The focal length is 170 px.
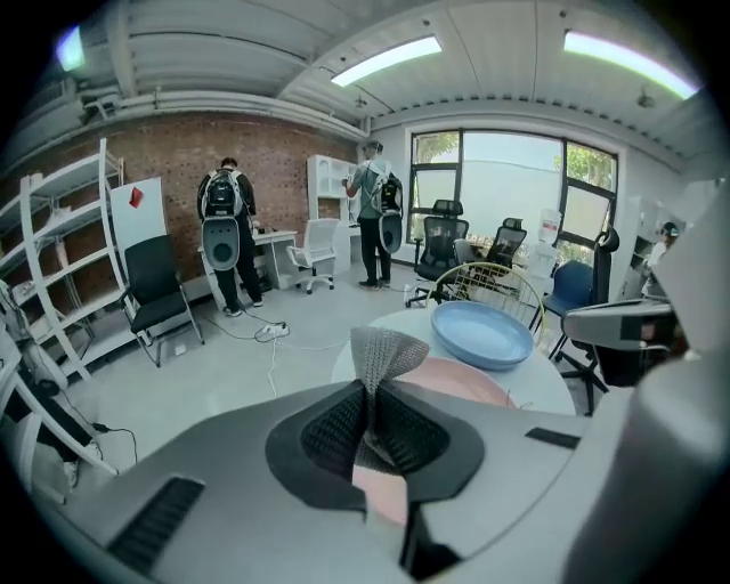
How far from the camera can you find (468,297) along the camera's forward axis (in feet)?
3.590

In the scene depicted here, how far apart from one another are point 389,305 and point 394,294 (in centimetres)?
26.8

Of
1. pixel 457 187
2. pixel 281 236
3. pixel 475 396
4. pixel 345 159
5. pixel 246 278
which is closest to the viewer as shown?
pixel 475 396

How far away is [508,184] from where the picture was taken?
1.882 m

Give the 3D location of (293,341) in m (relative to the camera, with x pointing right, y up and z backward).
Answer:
(-0.584, -0.358, -1.292)

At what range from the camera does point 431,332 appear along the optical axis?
1.332 ft

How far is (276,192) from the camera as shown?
7.071ft

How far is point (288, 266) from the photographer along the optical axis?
2.263m

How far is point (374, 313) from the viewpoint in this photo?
171.0 cm

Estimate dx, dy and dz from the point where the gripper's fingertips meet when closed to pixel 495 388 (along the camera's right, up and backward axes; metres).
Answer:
(0.197, -0.093, -0.109)

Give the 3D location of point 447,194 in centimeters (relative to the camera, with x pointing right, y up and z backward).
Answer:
(137.9, 175.4, -254.0)

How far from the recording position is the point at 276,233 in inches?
80.76

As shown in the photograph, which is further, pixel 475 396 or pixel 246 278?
pixel 246 278

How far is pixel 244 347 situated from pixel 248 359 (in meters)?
0.159

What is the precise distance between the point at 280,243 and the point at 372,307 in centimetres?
146.7

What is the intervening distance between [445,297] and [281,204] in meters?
2.596

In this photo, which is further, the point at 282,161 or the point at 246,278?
the point at 282,161

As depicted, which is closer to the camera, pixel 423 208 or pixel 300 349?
pixel 300 349

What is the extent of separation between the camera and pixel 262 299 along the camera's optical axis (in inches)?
71.64

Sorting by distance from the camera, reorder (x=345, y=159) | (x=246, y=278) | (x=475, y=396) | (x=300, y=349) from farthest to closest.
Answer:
(x=345, y=159) > (x=246, y=278) > (x=300, y=349) > (x=475, y=396)

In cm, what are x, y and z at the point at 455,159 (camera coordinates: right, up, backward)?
(145.0, 225.8, -219.3)

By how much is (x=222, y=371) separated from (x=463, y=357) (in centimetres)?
143.1

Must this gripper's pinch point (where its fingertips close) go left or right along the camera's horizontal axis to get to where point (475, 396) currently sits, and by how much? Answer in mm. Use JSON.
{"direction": "right", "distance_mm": 172}

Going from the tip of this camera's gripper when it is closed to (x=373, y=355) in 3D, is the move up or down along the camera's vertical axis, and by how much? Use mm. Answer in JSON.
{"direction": "up", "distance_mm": 20}

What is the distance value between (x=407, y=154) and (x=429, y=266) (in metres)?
2.341

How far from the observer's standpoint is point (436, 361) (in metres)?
0.287

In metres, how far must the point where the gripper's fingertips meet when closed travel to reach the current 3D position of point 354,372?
0.215
